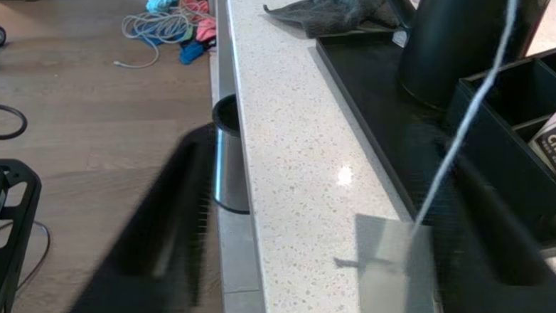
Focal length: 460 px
proximity winner the tray seen at (375, 102) vs the surface at (114, 124) ... the tray seen at (375, 102)
depth of the surface at (141, 170) ... 1586 millimeters
less depth (the surface at (75, 198) vs the kettle seen at (474, 3)) ... the kettle seen at (474, 3)
d(the kettle seen at (474, 3), the black compartment box seen at (512, 157)) ... 156 millimeters
